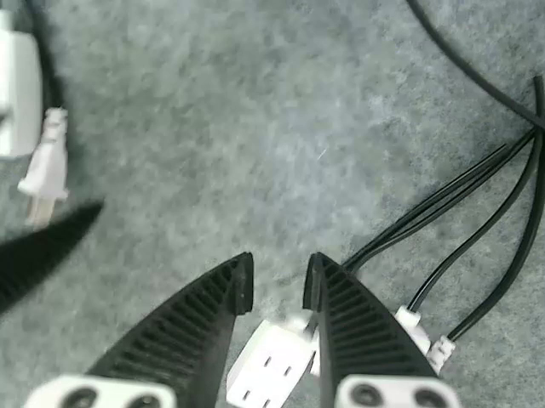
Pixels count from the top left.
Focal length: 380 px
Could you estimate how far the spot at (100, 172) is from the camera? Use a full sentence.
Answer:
The z-distance from the camera to the spot at (100, 172) is 18.5 centimetres.
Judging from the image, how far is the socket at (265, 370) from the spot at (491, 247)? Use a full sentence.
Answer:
The segment joining the socket at (265, 370) and the spot at (491, 247) has a length of 13.2 centimetres.
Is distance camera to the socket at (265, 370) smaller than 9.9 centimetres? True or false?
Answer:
false
